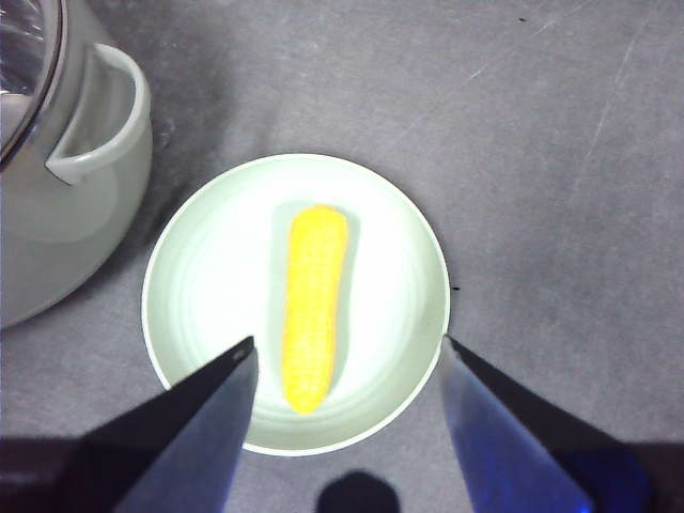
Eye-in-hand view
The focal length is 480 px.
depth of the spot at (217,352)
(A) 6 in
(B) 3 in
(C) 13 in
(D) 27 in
(C) 13 in
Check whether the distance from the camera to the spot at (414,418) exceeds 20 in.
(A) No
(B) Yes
(A) No
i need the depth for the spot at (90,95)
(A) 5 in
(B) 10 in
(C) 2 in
(B) 10 in
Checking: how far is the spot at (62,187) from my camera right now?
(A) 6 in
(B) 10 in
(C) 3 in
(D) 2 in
(B) 10 in
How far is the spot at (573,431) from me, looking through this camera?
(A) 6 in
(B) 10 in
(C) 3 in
(C) 3 in
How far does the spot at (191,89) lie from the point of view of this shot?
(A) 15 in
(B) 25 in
(A) 15 in
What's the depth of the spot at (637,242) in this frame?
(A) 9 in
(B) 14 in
(B) 14 in
